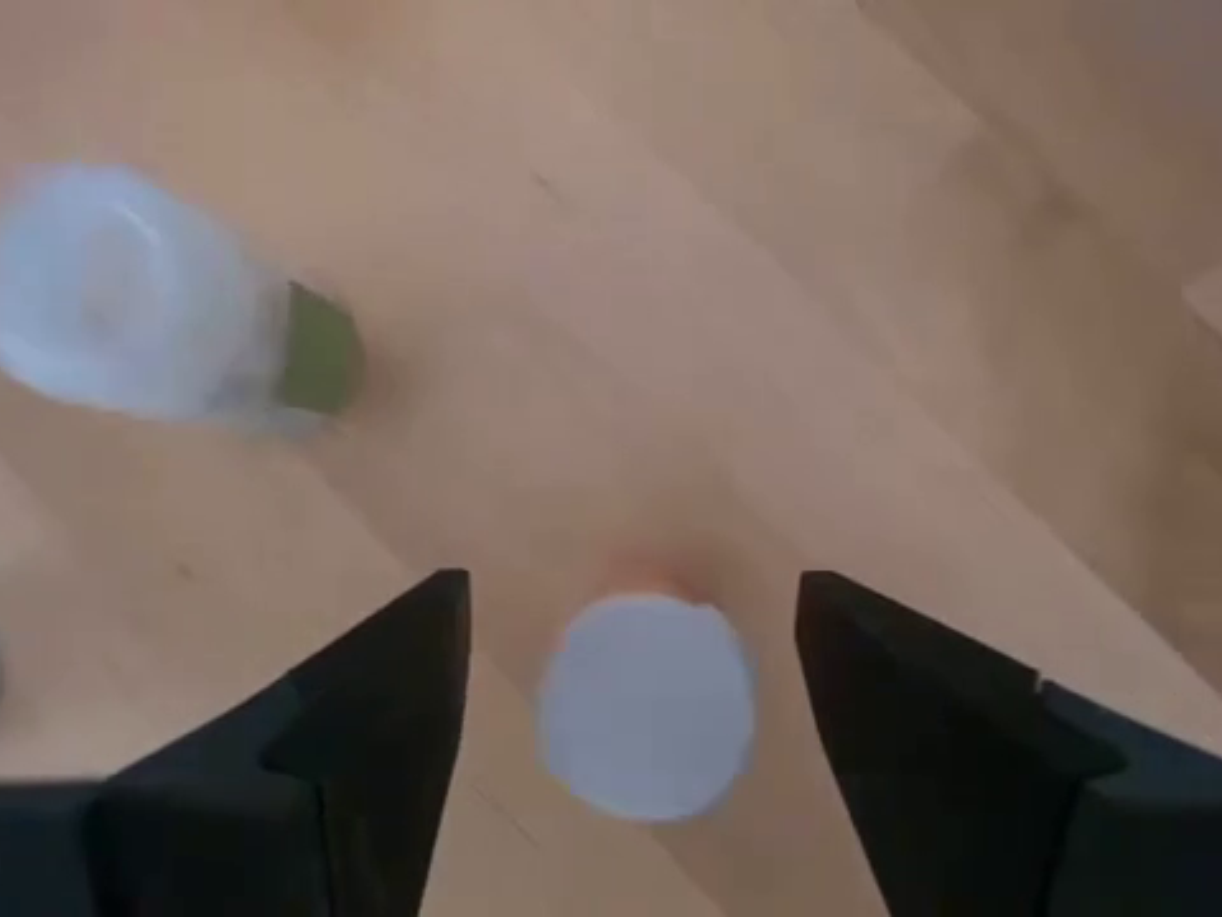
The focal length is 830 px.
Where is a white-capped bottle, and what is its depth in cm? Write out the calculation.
Position in the image: (642, 706)
Edges: (592, 803), (711, 604)
Span in the image = sqrt((711 - 592)^2 + (803 - 604)^2) = 232 px
Physical span ≈ 2.7 cm
Distance = focal length * physical span / span in the image = 830 * 2.7 / 232 = 9.7 cm
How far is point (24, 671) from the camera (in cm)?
16.5
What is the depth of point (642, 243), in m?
0.159
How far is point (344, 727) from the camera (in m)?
0.064
